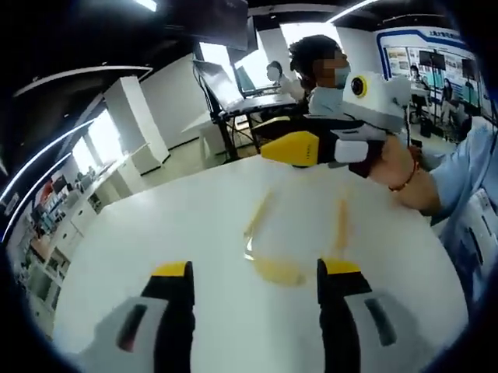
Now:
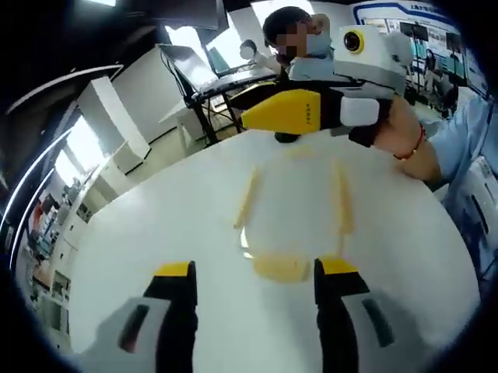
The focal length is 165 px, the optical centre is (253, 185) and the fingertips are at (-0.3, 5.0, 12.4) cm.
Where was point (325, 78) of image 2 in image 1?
[334, 117]
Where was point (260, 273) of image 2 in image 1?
[264, 277]
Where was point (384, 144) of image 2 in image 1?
[378, 177]
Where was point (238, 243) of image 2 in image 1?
[244, 249]
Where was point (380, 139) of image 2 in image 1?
[374, 172]
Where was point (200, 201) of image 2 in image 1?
[215, 210]
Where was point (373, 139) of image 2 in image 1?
[369, 171]
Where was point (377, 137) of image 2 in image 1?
[372, 170]
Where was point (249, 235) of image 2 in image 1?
[256, 244]
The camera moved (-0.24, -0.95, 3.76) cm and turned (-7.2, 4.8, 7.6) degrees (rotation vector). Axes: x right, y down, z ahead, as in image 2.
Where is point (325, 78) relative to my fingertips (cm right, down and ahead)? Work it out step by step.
Match in image 1: (334, 117)
Lens distortion: too large to triangulate
Depth by eye ≈ 13.6 cm
Right of the camera ≈ 7.8 cm
Down from the camera ≈ -11.5 cm
From the fingertips = (right, down, depth) - fingertips = (7.8, -11.5, 13.6) - (-0.3, 5.0, 12.4) = (8.1, -16.5, 1.2) cm
Between the fingers? no
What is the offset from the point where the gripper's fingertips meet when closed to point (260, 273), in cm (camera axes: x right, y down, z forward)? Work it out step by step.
Match in image 1: (264, 277)
Lens distortion: large, but it has little effect on this depth
Without the rotation = (264, 277) rotated by (7.2, -4.8, -7.6) degrees = (260, 250)
Shift in y = 250 - 273 = -23 px
Pixels from centre = 250 - 185 = 65 px
Depth = (focal length · move down - pixels from centre · move ahead) / shift = (165 · (-0.95) - 65 · 3.76) / (-23) = (-156.75 - 244.4) / (-23) = -401.15 / (-23) = 17.4 cm
Right of the camera ≈ 0.8 cm
Down from the camera ≈ 10.4 cm
From the fingertips = (right, down, depth) - fingertips = (0.8, 10.4, 17.4) - (-0.3, 5.0, 12.4) = (1.1, 5.4, 5.0) cm
Between the fingers? no
